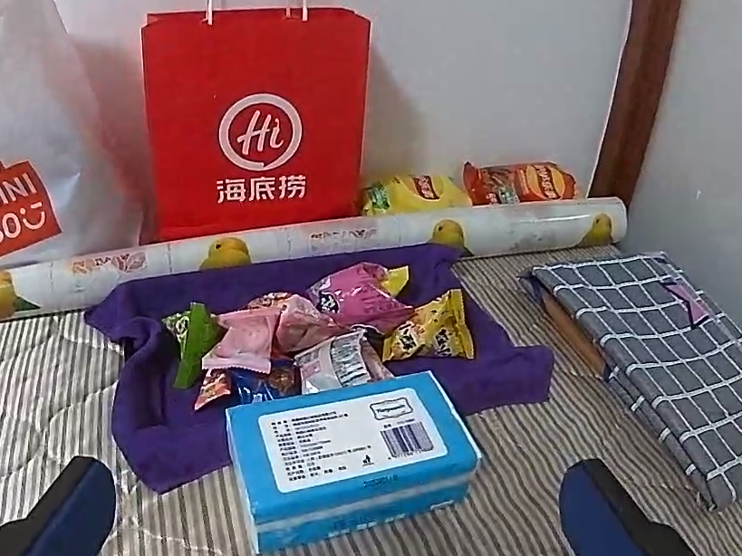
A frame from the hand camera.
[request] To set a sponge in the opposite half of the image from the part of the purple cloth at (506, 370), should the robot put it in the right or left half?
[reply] left
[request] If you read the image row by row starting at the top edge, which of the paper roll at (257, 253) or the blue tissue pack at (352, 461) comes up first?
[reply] the paper roll
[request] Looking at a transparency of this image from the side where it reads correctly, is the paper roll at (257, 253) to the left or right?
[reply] left
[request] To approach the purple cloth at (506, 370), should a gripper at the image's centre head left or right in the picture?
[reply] right
